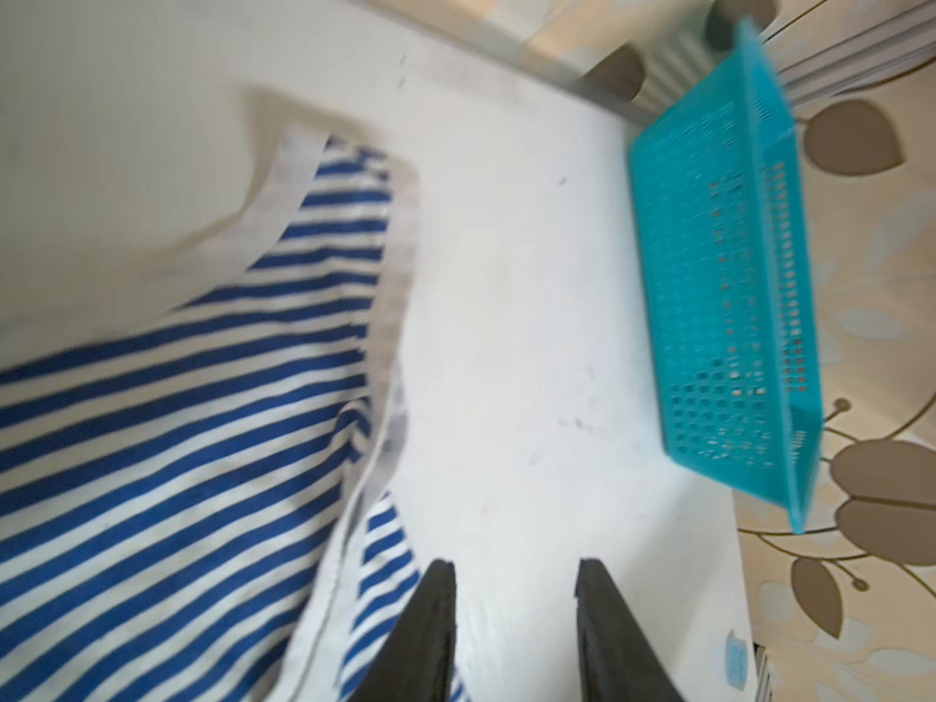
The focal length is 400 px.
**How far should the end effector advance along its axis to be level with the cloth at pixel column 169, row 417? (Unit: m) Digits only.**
0.031

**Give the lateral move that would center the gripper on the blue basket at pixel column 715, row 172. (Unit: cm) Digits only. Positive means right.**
14.4

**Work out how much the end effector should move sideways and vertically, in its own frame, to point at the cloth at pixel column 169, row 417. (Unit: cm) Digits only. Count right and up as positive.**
[-9.9, 2.2]

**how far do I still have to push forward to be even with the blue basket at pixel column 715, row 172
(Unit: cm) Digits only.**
25.2

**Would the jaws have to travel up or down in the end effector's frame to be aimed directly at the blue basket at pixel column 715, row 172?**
up

